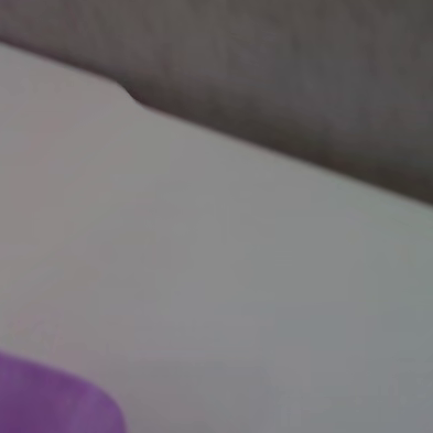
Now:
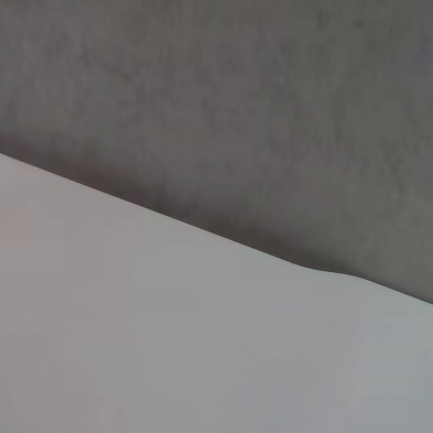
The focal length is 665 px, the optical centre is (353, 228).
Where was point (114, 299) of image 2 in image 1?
[309, 301]
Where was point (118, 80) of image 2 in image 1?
[271, 32]
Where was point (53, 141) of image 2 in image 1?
[213, 95]
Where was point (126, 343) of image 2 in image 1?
[332, 361]
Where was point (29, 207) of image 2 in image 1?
[207, 186]
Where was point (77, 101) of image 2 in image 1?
[232, 55]
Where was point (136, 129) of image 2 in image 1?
[294, 81]
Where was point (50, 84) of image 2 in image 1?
[202, 38]
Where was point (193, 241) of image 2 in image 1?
[367, 205]
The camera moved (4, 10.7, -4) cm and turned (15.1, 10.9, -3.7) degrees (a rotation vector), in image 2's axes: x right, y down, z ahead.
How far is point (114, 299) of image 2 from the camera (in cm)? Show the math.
In image 1: (309, 301)
Lens distortion: small
Corrected for the turn = (309, 301) rotated by (-15.1, -10.9, 3.7) degrees = (159, 487)
Parallax in y = 487 - 299 = 188 px
Pixels from centre = 487 - 228 = 259 px
Depth = (focal length * move down - pixels from centre * move ahead) / parallax = (665 * 10.7 - 259 * (-4)) / 188 = (7115.5 - (-1036)) / 188 = 8151.5 / 188 = 43.4 cm
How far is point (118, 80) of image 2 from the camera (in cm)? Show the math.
In image 1: (271, 32)
Lens distortion: small
Corrected for the turn = (271, 32) rotated by (-15.1, -10.9, 3.7) degrees = (151, 200)
Parallax in y = 200 - 80 = 120 px
Pixels from centre = 200 - 228 = -28 px
Depth = (focal length * move down - pixels from centre * move ahead) / parallax = (665 * 10.7 - (-28) * (-4)) / 120 = (7115.5 - 112) / 120 = 7003.5 / 120 = 58.4 cm
